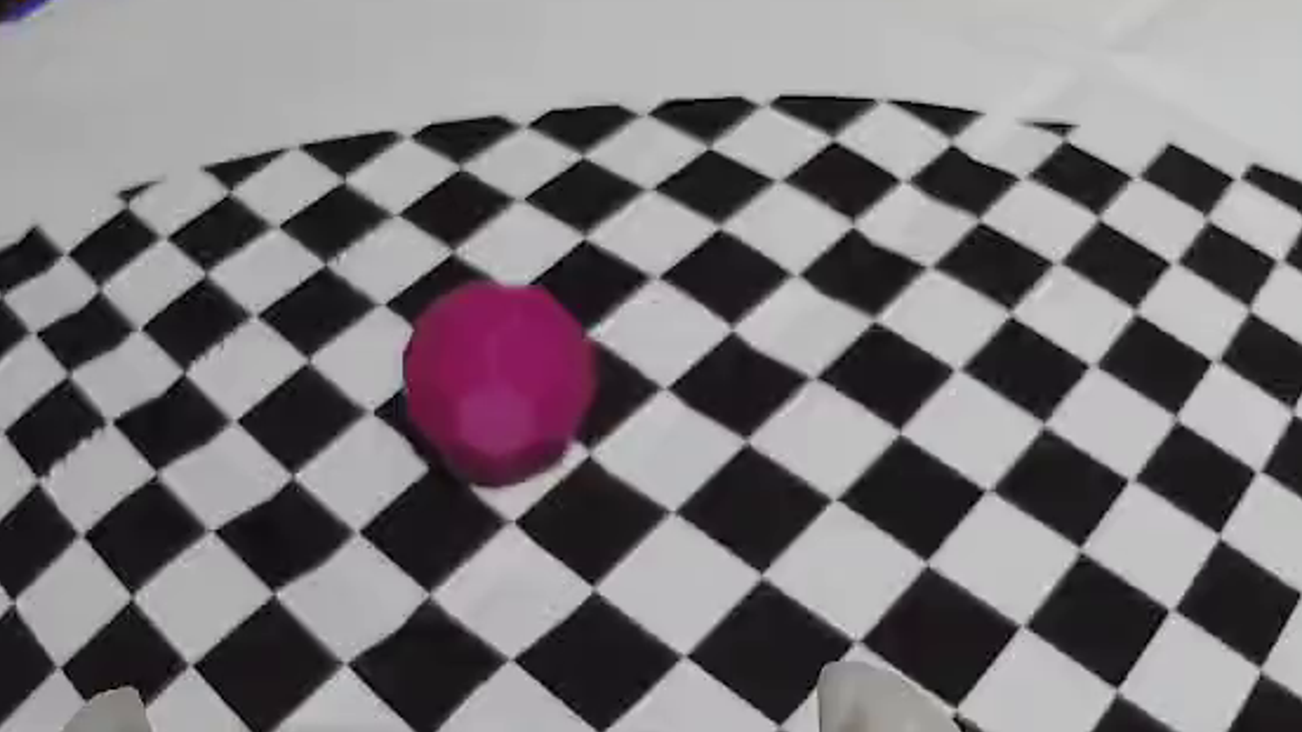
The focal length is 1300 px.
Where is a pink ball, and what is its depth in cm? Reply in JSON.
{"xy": [497, 380], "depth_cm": 20.7}
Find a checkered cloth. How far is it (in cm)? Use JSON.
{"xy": [855, 469], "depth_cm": 23.2}
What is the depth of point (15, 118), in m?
0.309
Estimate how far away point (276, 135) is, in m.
0.294
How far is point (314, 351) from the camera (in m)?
0.251
